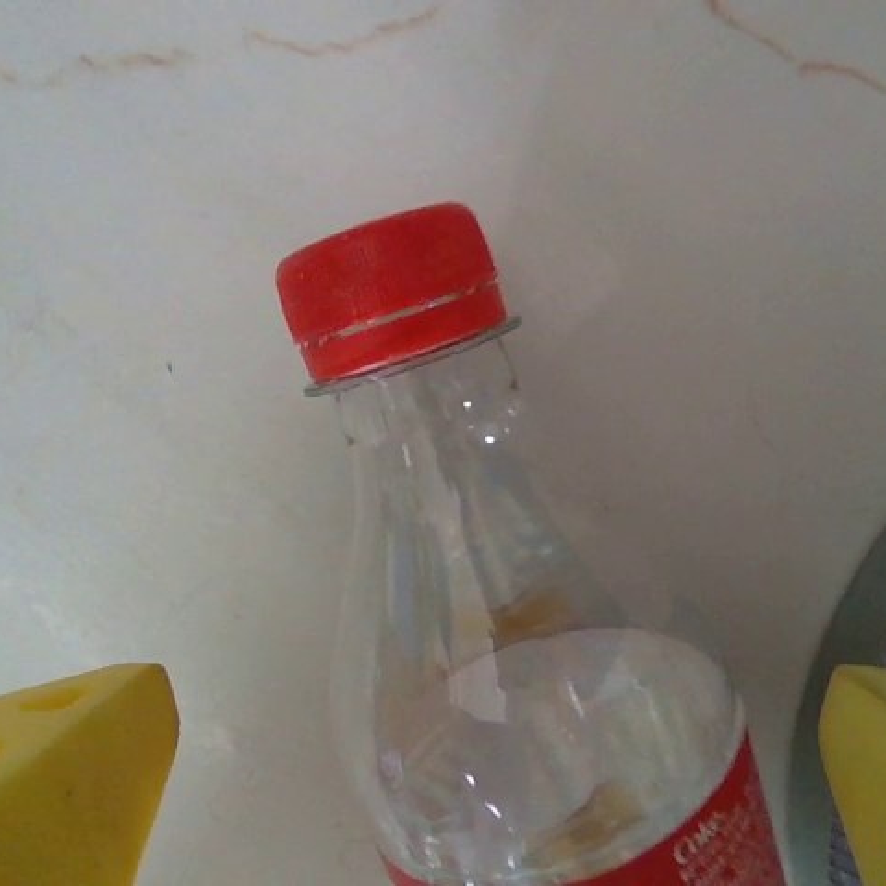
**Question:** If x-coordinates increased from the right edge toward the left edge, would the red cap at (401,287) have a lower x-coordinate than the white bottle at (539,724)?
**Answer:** no

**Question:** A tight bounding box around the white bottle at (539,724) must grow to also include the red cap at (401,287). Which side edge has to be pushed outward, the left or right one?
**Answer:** left

